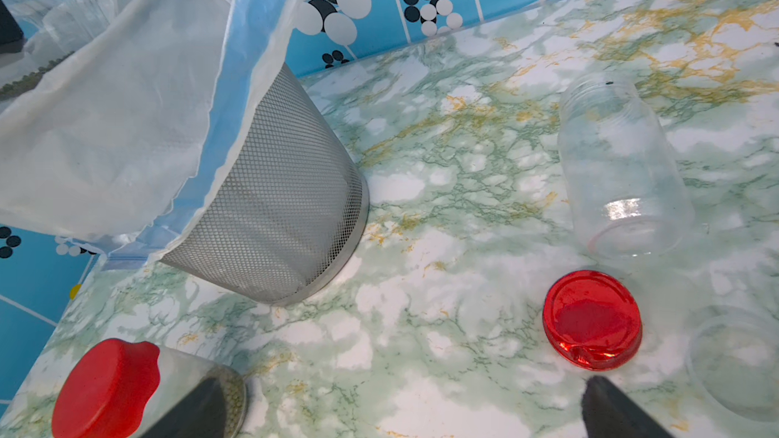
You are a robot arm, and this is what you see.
Operator: Which side of the jar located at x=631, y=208, right or left in the camera view, faces away from the red lid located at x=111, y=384?
Robot: Right
Operator: If someone wants to set a spoon beside the red lid on the same side as the gripper, which side, right or left, in the camera's view should they use?
Robot: Right
Operator: Is the strip of image to the left of the jar wider than the strip to its right?
Robot: Yes
